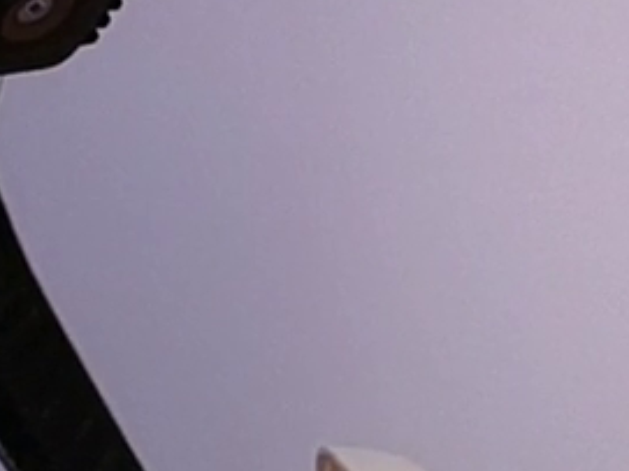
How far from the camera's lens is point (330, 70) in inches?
26.89

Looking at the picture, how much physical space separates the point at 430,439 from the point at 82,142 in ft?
1.447

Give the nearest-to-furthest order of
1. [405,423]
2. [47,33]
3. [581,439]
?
[47,33]
[581,439]
[405,423]

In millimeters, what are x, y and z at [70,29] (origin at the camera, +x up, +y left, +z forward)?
(40, 45, 141)

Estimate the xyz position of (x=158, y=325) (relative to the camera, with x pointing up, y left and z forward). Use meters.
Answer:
(-0.078, 0.134, 0.671)

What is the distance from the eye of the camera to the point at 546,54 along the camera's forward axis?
62.0cm

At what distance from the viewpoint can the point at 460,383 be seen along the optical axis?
571 millimetres

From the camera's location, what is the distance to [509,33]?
2.086 feet

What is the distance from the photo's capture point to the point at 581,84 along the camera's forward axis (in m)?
0.603

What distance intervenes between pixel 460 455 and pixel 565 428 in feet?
0.260

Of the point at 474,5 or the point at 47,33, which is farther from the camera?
the point at 474,5

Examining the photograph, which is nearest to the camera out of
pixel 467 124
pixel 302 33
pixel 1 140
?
pixel 467 124

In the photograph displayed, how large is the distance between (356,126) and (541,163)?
15.7 centimetres

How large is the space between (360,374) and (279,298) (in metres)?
0.094

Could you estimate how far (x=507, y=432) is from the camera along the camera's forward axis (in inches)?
21.61

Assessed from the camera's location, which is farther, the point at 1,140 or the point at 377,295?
the point at 1,140

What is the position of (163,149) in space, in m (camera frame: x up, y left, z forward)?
(0.080, 0.138, 0.721)

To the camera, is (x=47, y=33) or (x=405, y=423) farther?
(x=405, y=423)

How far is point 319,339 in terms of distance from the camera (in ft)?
2.027

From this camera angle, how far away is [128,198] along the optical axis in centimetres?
71.9

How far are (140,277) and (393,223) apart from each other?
0.230 meters

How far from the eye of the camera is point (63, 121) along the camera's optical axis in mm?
774

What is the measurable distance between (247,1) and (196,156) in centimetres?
16.3
